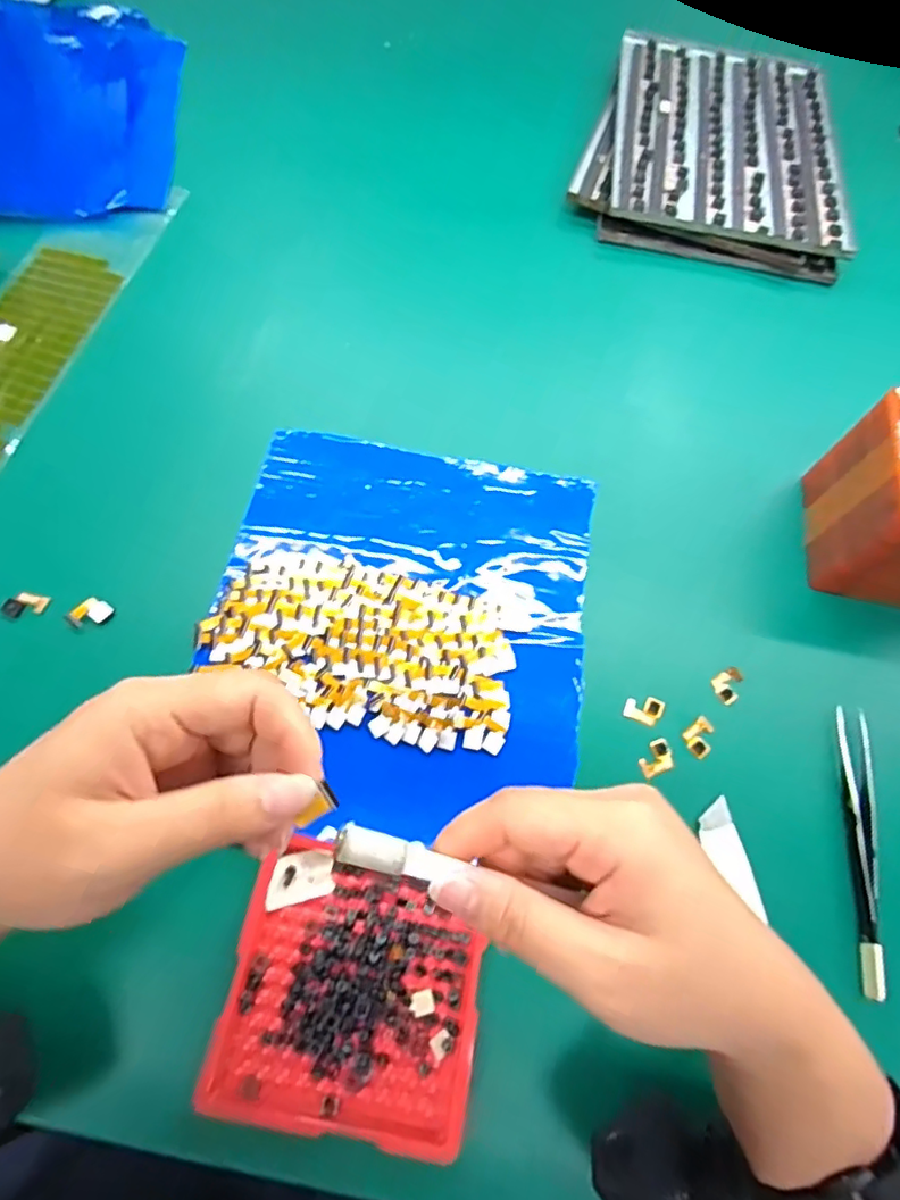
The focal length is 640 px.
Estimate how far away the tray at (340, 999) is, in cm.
26.4
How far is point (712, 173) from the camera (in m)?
0.514
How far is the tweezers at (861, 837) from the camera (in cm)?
30.4
